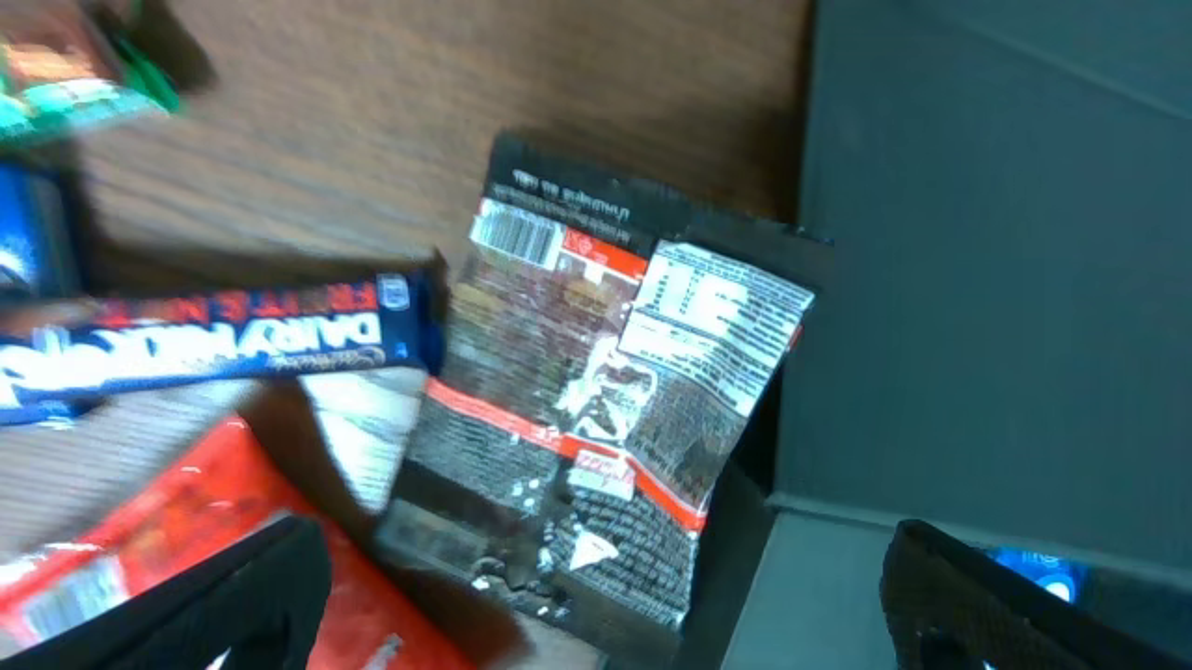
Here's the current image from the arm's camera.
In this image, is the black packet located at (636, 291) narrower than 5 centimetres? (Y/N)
N
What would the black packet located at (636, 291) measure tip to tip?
15.9 centimetres
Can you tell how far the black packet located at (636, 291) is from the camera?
19.3 centimetres
